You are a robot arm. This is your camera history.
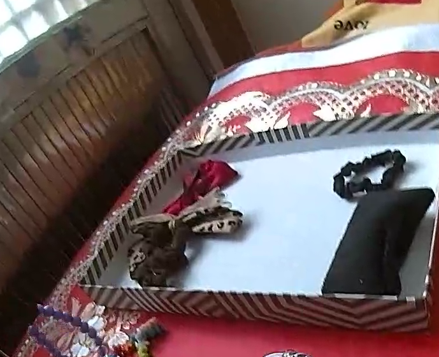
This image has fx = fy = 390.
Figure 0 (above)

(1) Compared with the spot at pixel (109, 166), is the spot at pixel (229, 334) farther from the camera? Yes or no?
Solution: no
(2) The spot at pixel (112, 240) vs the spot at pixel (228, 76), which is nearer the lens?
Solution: Comparing how far the spot at pixel (112, 240) and the spot at pixel (228, 76) are from the camera, the nearer is the spot at pixel (112, 240).
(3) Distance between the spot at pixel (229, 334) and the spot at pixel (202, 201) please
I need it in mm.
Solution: Taking depth into account, the spot at pixel (229, 334) and the spot at pixel (202, 201) are 151 millimeters apart.
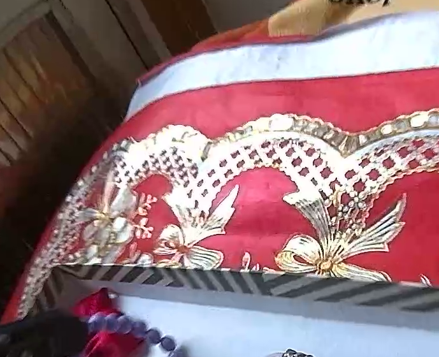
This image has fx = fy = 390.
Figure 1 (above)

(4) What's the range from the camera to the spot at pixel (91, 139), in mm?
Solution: The distance from the camera to the spot at pixel (91, 139) is 593 millimeters.
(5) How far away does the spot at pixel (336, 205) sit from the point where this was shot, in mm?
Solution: Along the camera's viewing axis, the spot at pixel (336, 205) is 212 millimeters out.
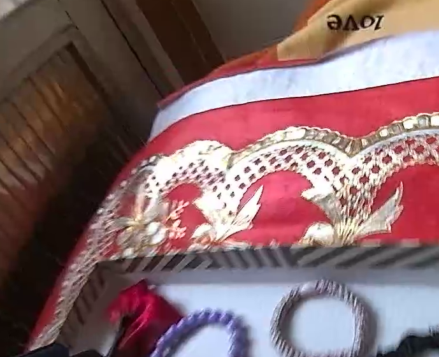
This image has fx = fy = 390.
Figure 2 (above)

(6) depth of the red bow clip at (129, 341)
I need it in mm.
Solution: The red bow clip at (129, 341) has a depth from the camera of 253 millimeters.
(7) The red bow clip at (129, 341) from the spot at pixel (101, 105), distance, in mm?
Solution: From the red bow clip at (129, 341) to the spot at pixel (101, 105) it is 460 millimeters.
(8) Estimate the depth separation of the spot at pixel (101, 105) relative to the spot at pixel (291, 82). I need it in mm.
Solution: How much farther the spot at pixel (101, 105) is than the spot at pixel (291, 82) from the camera: 278 millimeters.
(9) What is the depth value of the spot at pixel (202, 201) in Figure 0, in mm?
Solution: Measured from the camera, the spot at pixel (202, 201) in Figure 0 is 392 millimeters away.
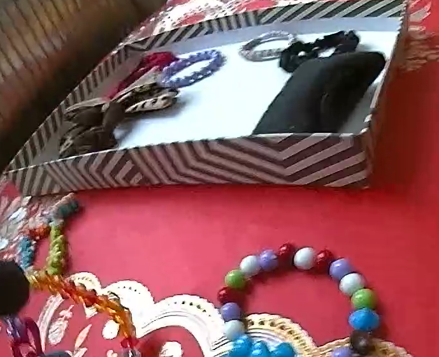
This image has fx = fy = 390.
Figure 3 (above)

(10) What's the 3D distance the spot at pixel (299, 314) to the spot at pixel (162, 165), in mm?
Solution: The spot at pixel (162, 165) lies at a distance from the spot at pixel (299, 314) of about 131 millimeters.
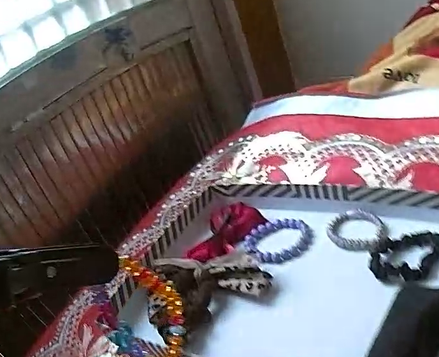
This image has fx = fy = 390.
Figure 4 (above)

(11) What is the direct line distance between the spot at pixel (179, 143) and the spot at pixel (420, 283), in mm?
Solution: The direct distance between the spot at pixel (179, 143) and the spot at pixel (420, 283) works out to 590 millimeters.
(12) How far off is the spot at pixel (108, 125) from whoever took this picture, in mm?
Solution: Relative to the camera, the spot at pixel (108, 125) sits at a depth of 675 millimeters.
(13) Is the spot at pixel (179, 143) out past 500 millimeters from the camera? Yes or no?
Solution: yes
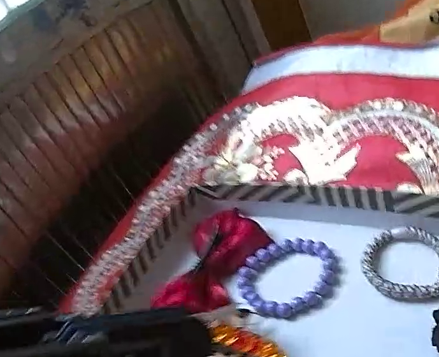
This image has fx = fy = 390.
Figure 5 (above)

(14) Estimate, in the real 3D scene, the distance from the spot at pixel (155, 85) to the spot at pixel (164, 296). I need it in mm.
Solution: In the real scene, the spot at pixel (155, 85) and the spot at pixel (164, 296) are separated by 415 millimeters, point to point.
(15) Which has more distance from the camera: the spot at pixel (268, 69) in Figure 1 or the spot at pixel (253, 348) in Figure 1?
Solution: Of the pair the spot at pixel (253, 348) in Figure 1 and the spot at pixel (268, 69) in Figure 1, the one farther out is the spot at pixel (268, 69) in Figure 1.
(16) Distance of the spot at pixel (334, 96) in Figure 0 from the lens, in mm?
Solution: Seen from the camera, the spot at pixel (334, 96) in Figure 0 lies at a depth of 474 millimeters.
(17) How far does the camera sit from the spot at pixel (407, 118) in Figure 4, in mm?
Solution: The camera's distance to the spot at pixel (407, 118) in Figure 4 comes out to 462 millimeters.
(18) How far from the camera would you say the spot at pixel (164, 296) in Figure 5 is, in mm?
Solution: The camera's distance to the spot at pixel (164, 296) in Figure 5 comes out to 284 millimeters.
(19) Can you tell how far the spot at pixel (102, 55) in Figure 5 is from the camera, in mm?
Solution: Measured from the camera, the spot at pixel (102, 55) in Figure 5 is 548 millimeters away.
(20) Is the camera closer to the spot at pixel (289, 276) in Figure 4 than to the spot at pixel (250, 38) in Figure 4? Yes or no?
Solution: yes
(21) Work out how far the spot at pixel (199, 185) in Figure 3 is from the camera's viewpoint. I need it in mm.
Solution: From where the picture was taken, the spot at pixel (199, 185) in Figure 3 is about 251 millimeters away.
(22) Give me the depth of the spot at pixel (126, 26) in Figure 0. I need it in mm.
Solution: The z-distance from the camera to the spot at pixel (126, 26) in Figure 0 is 758 millimeters.
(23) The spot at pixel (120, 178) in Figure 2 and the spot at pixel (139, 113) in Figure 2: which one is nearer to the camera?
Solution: Of the spot at pixel (120, 178) in Figure 2 and the spot at pixel (139, 113) in Figure 2, the one in front from the camera's view is the spot at pixel (120, 178) in Figure 2.
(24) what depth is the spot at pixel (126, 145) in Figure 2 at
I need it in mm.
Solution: The depth of the spot at pixel (126, 145) in Figure 2 is 666 millimeters.
